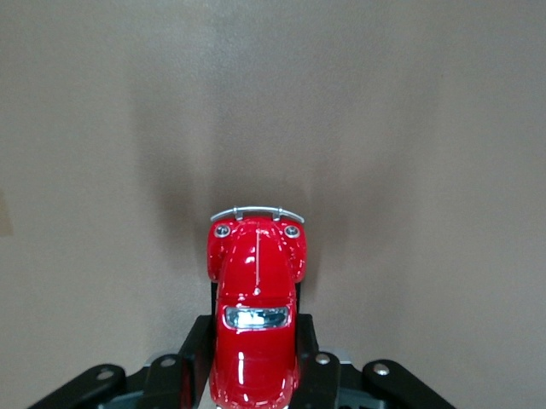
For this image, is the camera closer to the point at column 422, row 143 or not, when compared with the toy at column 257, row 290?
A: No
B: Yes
A: No
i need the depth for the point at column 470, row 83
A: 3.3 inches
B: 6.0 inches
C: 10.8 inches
B: 6.0 inches
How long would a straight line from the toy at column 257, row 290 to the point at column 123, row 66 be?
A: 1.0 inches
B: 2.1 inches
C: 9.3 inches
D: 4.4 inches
D: 4.4 inches
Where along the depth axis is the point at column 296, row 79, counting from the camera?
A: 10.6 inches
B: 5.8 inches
B: 5.8 inches
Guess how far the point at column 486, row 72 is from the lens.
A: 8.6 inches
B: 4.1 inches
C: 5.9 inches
C: 5.9 inches
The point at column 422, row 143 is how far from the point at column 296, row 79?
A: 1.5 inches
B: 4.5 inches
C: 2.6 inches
C: 2.6 inches
